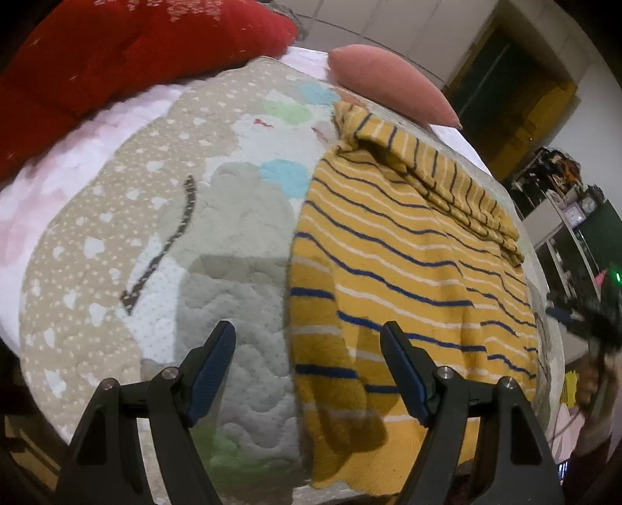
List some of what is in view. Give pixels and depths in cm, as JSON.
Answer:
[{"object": "yellow striped garment", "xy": [407, 263], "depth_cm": 19.8}, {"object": "patterned quilt", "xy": [117, 240], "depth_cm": 12.1}]

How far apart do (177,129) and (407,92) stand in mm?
571

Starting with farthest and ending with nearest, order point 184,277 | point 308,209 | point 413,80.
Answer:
1. point 413,80
2. point 308,209
3. point 184,277

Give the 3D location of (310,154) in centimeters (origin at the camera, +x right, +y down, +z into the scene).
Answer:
(0.3, -12.4, 26.0)

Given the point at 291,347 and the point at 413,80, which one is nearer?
the point at 291,347

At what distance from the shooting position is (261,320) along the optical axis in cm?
13.1

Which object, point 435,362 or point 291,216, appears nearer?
point 435,362

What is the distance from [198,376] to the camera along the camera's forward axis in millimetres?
70

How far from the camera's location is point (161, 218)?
144mm

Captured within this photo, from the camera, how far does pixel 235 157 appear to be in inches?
8.25

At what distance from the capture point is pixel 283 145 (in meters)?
0.250

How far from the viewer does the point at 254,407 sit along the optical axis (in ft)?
0.351

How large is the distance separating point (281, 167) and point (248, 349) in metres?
0.176

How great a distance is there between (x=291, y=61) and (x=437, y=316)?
85.9cm

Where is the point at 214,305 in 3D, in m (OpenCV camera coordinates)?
(-0.053, 0.025, 0.126)

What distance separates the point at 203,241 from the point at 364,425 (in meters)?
0.146

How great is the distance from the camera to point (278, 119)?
284mm

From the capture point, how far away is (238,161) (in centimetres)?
20.7
